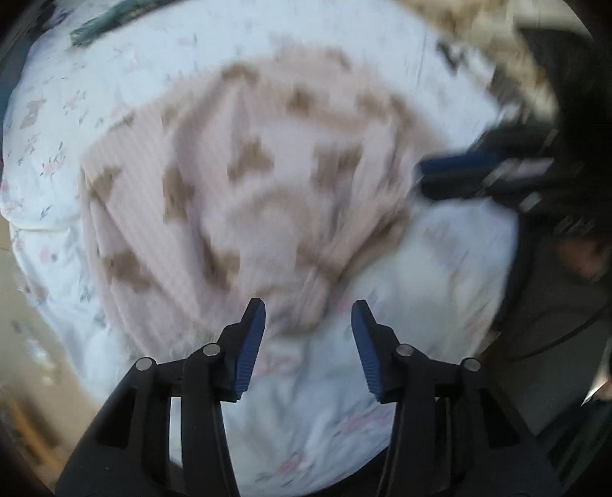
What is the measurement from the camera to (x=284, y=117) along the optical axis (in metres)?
0.203

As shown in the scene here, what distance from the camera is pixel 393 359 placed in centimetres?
7.0

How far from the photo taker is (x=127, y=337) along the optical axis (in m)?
0.133

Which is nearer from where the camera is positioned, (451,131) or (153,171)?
(153,171)

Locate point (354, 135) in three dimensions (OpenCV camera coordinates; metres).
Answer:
(0.048, -0.112, 0.219)

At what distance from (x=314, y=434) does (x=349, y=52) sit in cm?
46.4

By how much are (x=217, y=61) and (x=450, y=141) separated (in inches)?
12.44

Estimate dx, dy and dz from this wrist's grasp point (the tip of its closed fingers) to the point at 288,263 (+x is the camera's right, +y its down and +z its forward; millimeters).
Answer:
(-13, -22, 44)

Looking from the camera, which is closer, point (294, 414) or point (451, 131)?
point (294, 414)

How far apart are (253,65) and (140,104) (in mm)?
137

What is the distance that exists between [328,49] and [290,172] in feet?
0.758

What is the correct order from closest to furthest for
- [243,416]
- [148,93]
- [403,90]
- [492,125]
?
1. [243,416]
2. [148,93]
3. [403,90]
4. [492,125]

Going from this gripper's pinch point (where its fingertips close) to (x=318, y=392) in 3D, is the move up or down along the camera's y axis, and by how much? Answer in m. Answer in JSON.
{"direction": "down", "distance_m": 0.088}

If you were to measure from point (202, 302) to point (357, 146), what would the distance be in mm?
197

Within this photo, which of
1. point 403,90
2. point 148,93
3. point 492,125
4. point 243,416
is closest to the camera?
point 243,416

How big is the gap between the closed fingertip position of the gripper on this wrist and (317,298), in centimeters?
5.0

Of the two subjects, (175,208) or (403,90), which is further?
(403,90)

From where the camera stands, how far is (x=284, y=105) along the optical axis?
8.09 inches

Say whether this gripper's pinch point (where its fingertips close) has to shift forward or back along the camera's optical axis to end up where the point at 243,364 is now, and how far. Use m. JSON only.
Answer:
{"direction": "back", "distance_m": 0.056}

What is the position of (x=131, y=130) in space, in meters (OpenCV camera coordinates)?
(-0.171, -0.113, 0.163)

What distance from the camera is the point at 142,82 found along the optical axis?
0.177 metres

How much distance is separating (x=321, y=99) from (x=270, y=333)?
0.773ft

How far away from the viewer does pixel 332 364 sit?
0.176m

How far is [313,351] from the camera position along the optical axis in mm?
174

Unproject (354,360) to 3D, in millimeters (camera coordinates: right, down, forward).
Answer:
(41, 97, 180)

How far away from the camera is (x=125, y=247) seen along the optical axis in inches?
5.91

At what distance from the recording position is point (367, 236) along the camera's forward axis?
0.637 ft
